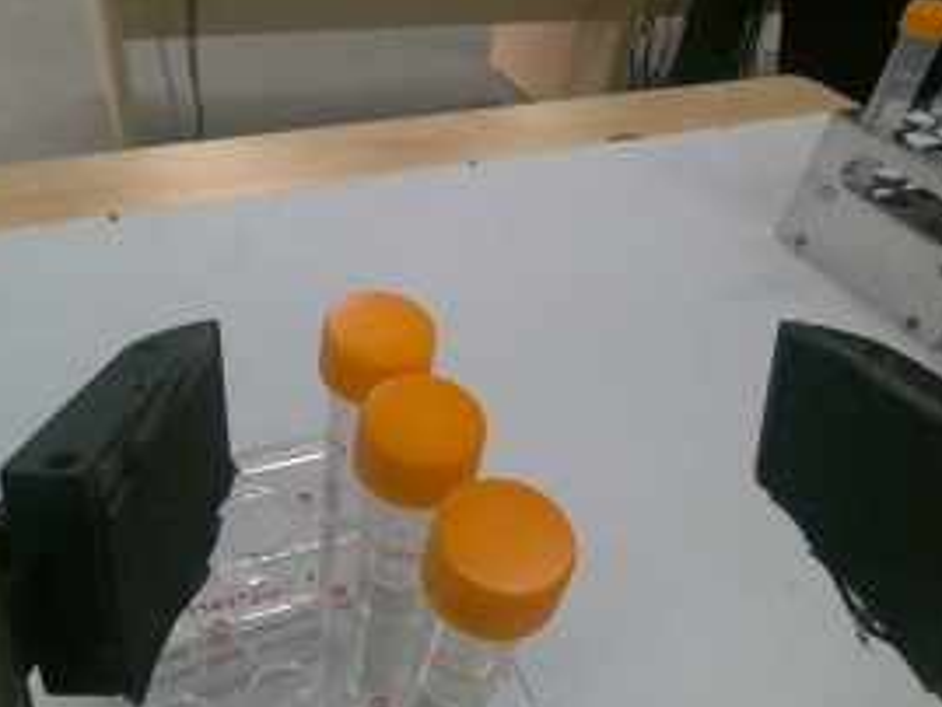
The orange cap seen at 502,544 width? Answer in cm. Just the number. 2.0
